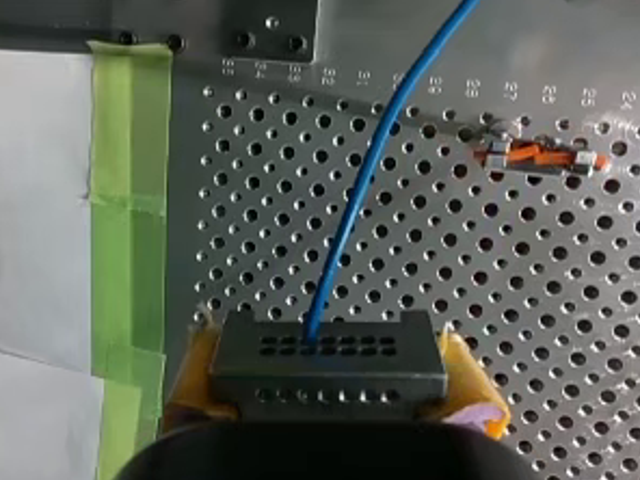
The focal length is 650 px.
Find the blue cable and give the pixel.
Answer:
(368, 165)

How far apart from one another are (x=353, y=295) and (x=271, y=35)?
15.7 cm

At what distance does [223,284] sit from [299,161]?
0.302ft

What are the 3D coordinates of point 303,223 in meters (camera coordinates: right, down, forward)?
(-0.010, -0.010, 0.391)

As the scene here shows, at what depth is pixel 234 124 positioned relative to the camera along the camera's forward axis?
387 mm

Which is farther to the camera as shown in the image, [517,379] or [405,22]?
[517,379]

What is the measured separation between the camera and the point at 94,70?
398 millimetres

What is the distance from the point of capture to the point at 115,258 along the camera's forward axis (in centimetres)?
41.9

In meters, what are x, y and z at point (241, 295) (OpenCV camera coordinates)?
(-0.050, 0.035, 0.408)

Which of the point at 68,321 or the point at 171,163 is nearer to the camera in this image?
the point at 171,163

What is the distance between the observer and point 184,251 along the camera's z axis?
40.9 cm

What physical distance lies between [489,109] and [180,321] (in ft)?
0.751

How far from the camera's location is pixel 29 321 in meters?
0.442

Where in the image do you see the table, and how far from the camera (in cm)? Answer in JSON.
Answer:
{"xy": [615, 308], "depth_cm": 36.6}

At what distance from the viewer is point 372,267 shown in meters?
0.392

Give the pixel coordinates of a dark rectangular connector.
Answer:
(329, 351)

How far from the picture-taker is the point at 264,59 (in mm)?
371

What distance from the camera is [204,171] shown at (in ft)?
1.301

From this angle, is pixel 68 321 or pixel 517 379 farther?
pixel 68 321

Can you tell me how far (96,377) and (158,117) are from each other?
0.181 metres
